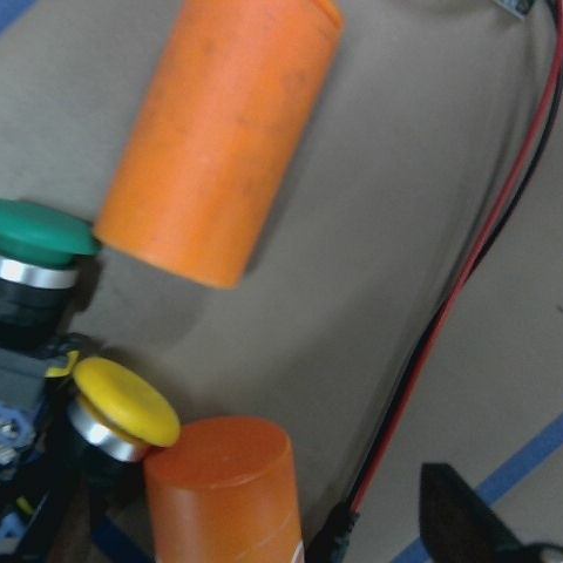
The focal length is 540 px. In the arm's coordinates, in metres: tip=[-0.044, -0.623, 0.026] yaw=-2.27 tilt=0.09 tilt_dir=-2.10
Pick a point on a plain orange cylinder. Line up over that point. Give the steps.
Plain orange cylinder: at (244, 63)
Spot straight below the gripper: (249, 478)
Offset right in the image: about -0.002 m
Offset up in the image: about 0.114 m
Image right, in the arm's axes = (cos(yaw), sin(yaw)) = (cos(-2.27), sin(-2.27)) = (-0.644, -0.765)
Image up, in the arm's axes = (-sin(yaw), cos(yaw)) = (0.765, -0.644)
Move = offset right * image right + offset up * image up = -0.002 * (-0.644, -0.765) + 0.114 * (0.765, -0.644) = (0.088, -0.072) m
Target = tip + move = (-0.044, -0.623) + (0.088, -0.072) = (0.044, -0.695) m
Distance to move = sqrt(0.088^2 + (-0.072)^2) = 0.114 m
Lined up before the move (within 0.02 m)? 0.114 >= 0.02, so no
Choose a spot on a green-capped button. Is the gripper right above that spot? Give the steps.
Green-capped button: at (38, 235)
Spot straight below the gripper: (249, 478)
Offset right in the image: about -0.058 m
Offset up in the image: about 0.073 m
Image right, in the arm's axes = (cos(yaw), sin(yaw)) = (cos(-2.27), sin(-2.27)) = (-0.644, -0.765)
Image up, in the arm's axes = (-sin(yaw), cos(yaw)) = (0.765, -0.644)
Move = offset right * image right + offset up * image up = -0.058 * (-0.644, -0.765) + 0.073 * (0.765, -0.644) = (0.093, -0.003) m
Target = tip + move = (-0.044, -0.623) + (0.093, -0.003) = (0.049, -0.626) m
Distance to move = sqrt(0.093^2 + (-0.003)^2) = 0.093 m
Lined up (within 0.02 m)? 0.093 >= 0.02, so no
